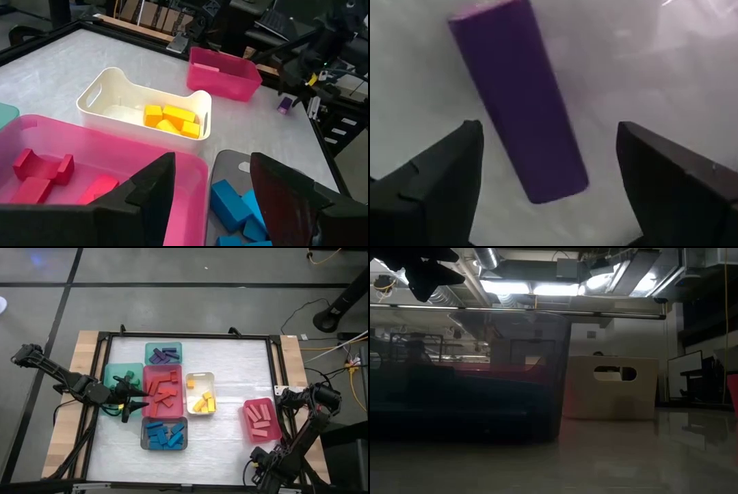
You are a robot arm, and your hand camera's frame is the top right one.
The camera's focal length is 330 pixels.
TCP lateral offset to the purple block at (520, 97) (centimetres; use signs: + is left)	1.1
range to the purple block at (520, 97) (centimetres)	10.8
